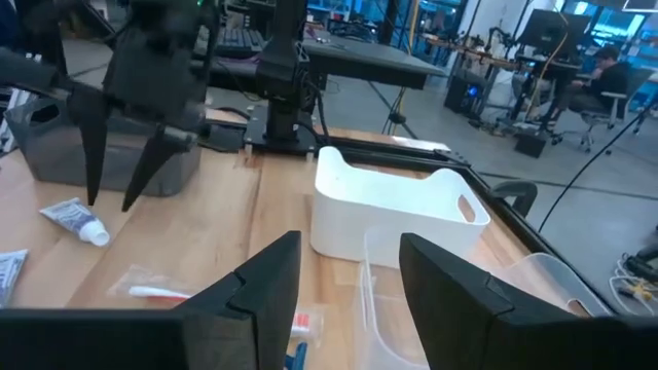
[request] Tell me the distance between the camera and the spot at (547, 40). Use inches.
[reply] Approximately 138.1 in.
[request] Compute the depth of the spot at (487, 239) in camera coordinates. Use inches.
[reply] I'd say 18.7 in.
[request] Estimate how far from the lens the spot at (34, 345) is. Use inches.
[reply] 1.4 in or so.
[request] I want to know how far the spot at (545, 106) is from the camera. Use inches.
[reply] Its depth is about 148.0 in.
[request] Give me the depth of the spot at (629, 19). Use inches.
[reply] Roughly 139.1 in from the viewpoint.
